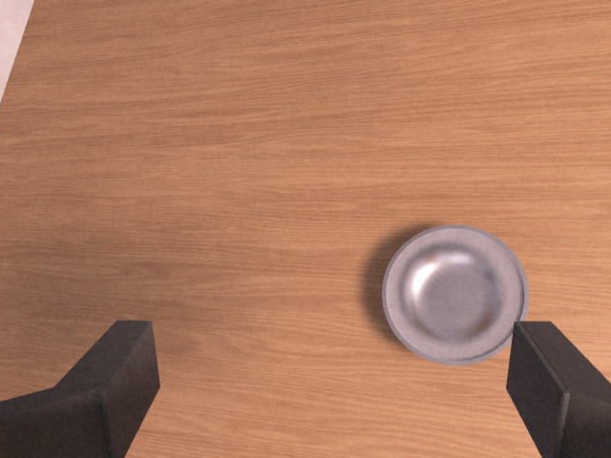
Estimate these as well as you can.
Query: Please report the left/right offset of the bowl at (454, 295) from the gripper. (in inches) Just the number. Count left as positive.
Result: -3.7
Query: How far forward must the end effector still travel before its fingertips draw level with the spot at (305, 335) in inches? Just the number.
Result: 9.9
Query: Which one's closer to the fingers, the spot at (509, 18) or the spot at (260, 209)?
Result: spot at (260, 209)
